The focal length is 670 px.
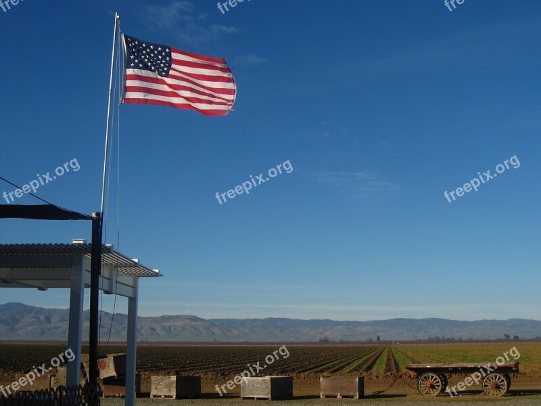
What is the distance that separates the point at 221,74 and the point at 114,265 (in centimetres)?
545

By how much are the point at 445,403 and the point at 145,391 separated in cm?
1449

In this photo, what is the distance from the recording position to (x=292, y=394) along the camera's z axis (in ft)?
92.1

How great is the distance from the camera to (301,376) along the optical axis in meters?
43.2

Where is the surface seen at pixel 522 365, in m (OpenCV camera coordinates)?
(22.69, 14.59, 60.66)

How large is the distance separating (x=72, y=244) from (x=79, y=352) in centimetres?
218

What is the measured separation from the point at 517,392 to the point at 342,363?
4109cm

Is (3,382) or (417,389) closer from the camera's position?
(417,389)

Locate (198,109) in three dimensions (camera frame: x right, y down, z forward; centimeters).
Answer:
(-155, -200, 1446)

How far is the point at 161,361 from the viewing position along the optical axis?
7469 centimetres

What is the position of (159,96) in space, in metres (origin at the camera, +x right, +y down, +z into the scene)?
(-2.34, -2.25, 14.26)

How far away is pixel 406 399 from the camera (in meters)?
26.3

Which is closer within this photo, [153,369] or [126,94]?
[126,94]

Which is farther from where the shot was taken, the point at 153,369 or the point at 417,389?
the point at 153,369

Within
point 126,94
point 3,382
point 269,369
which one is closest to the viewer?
point 126,94

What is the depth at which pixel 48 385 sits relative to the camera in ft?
80.2

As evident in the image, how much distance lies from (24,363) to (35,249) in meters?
62.6

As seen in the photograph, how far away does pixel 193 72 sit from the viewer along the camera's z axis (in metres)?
14.7

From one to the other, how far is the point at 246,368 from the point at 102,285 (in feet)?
140

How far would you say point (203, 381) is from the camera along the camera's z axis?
130 feet

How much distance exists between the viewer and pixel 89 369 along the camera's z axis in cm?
1262

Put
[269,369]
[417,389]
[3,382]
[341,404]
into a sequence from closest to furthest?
1. [341,404]
2. [417,389]
3. [3,382]
4. [269,369]

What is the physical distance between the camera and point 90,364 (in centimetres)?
1266
